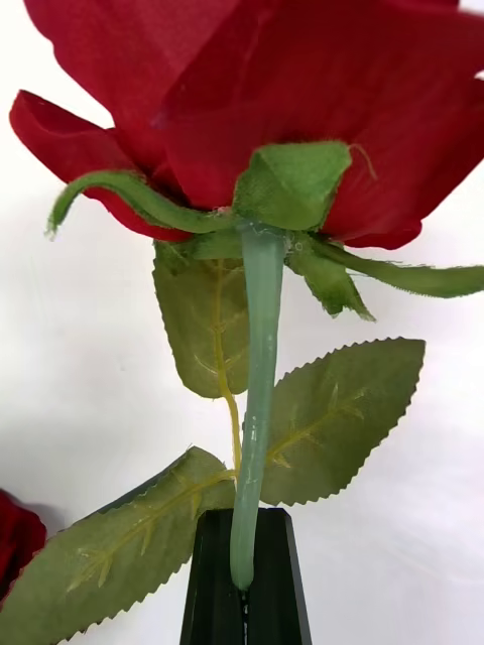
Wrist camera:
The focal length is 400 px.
1. How far is pixel [436, 608] away from pixel [15, 281] (cm)?
about 27.3 cm
2. How far does the camera sit from pixel [187, 442] (cm)?
about 19.6 cm
3. Estimate the camera's range to pixel [47, 301]. In cm, please.
about 18.8 cm
4. Pixel [80, 266] closer than 9 cm to the lens? Yes or no?
no
5. How far away does pixel [65, 309] sit from the point where this was shot (cm)?
about 18.8 cm
